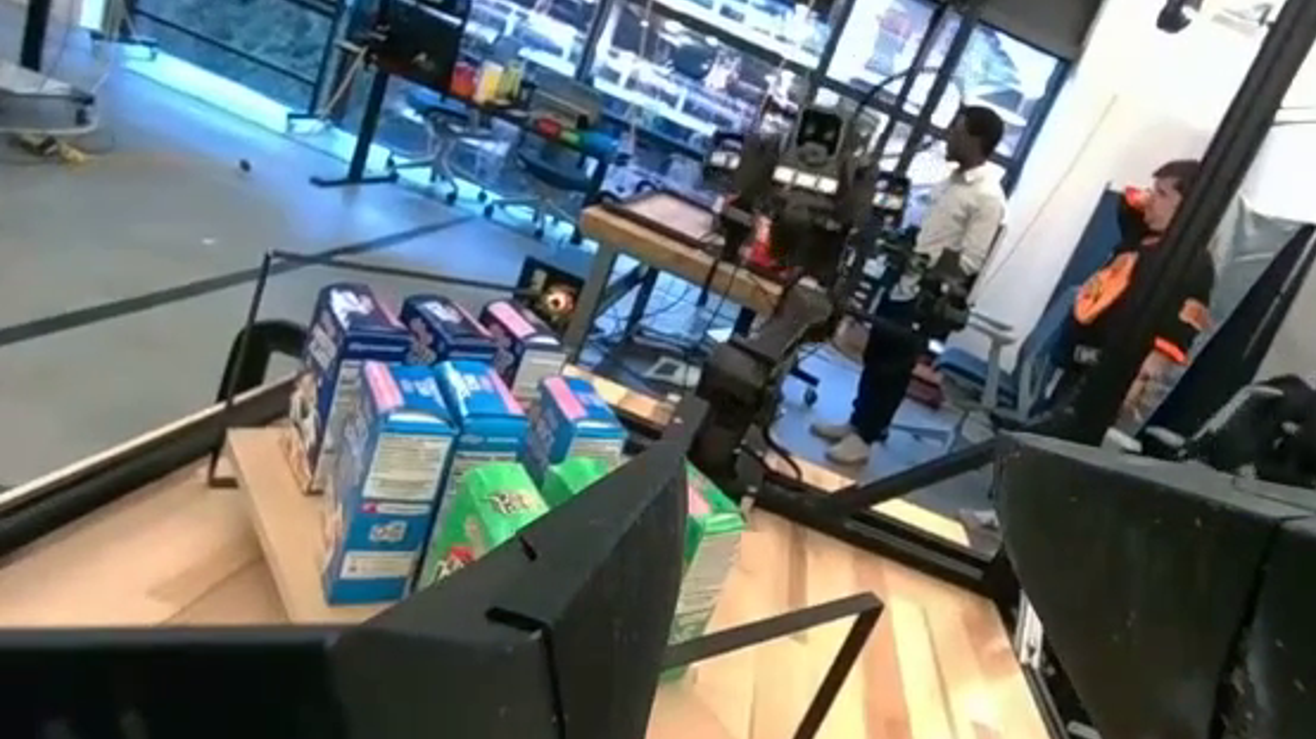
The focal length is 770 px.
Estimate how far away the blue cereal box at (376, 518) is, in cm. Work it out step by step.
Actual span ≈ 14.6 cm
Endpoints: (353, 605), (417, 366)
Span in pixels = √((417 - 353)² + (605 - 366)²) = 247 px
Distance = focal length × actual span / span in pixels = 770 × 14.6 / 247 = 45.5 cm
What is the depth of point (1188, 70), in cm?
409.9
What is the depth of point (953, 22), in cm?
418.8
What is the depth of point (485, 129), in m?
4.54
